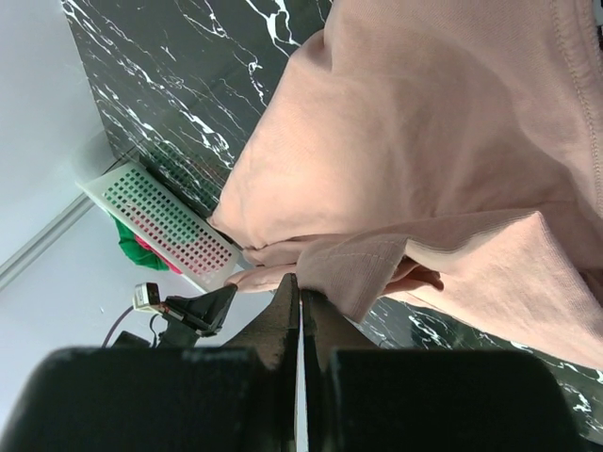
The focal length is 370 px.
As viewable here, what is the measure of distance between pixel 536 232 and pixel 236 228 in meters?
0.48

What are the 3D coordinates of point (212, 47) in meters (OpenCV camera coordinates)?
(-0.067, -0.131, 0.263)

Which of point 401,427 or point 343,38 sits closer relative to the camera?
point 401,427

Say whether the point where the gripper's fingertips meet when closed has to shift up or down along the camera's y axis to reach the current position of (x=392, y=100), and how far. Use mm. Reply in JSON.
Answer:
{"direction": "up", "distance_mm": 85}

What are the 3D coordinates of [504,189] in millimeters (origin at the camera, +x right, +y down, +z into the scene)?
(97, -20, 179)

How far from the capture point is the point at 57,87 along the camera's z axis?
467mm

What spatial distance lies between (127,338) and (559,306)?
24.96 inches

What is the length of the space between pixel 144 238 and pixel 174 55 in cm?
43.0

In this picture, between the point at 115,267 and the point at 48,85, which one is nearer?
the point at 48,85

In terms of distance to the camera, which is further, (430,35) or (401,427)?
(430,35)

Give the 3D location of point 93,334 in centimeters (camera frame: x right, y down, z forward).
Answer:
(-47.5, 23.5, 82.1)

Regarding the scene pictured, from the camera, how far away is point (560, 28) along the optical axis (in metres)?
0.11

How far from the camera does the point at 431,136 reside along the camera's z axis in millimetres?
192

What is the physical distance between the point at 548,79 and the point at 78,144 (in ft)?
2.31

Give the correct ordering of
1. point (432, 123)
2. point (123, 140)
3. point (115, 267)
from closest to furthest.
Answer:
point (432, 123)
point (123, 140)
point (115, 267)

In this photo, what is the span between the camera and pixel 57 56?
42.3 centimetres

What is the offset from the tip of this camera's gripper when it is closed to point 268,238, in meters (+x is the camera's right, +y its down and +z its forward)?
(-0.051, -0.007, 0.373)

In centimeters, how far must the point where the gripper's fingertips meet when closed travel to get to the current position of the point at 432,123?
10.5

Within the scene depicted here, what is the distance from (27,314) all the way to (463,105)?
3.055ft

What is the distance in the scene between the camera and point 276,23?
8.12 inches

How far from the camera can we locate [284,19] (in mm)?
201

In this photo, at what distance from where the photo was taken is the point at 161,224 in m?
0.68

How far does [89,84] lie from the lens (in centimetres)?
51.7

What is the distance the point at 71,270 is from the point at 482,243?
893 millimetres

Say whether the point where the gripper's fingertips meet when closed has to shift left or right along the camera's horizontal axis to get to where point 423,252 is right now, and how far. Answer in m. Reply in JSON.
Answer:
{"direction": "right", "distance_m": 0.052}

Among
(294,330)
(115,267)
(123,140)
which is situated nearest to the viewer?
(294,330)

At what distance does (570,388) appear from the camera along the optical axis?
32.9 centimetres
